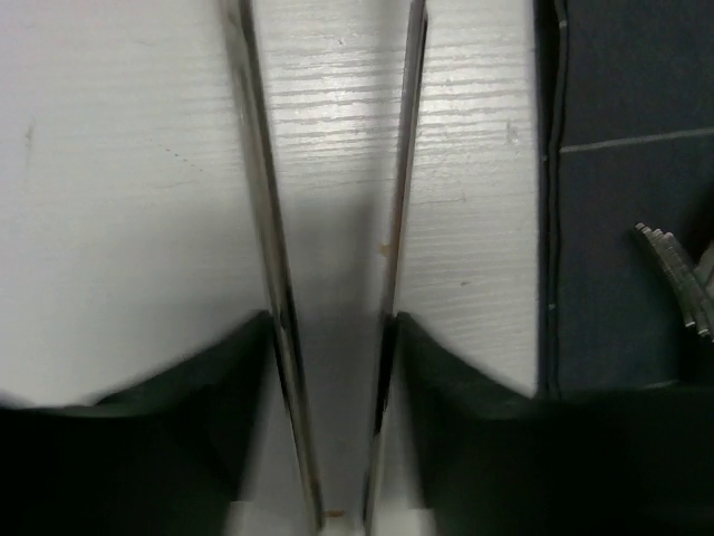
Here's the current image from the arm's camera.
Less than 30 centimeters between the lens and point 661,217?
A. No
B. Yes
B
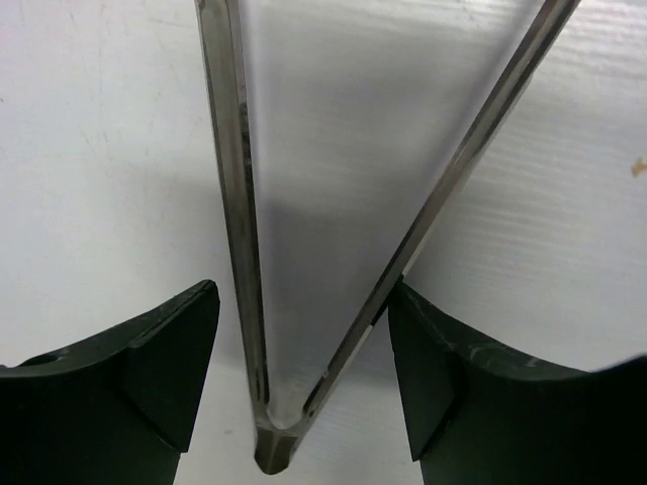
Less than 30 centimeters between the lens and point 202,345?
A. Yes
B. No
A
